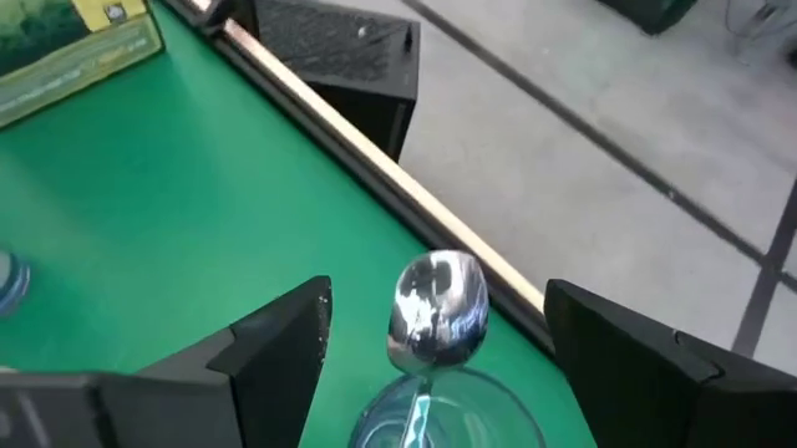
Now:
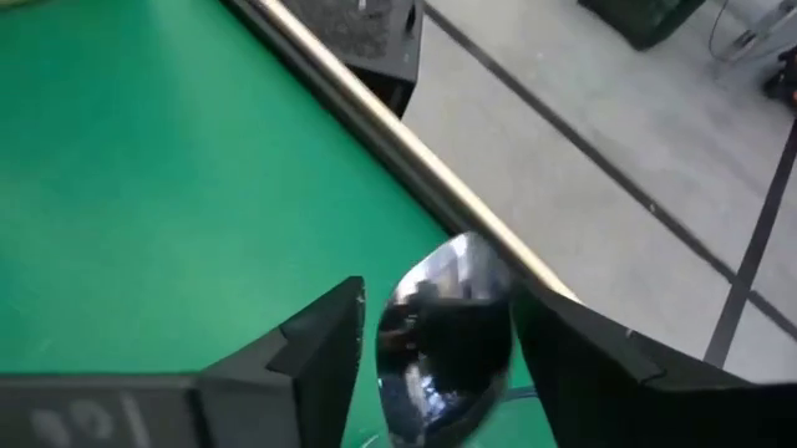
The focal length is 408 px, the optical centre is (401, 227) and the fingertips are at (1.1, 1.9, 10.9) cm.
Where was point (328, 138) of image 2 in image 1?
[327, 177]
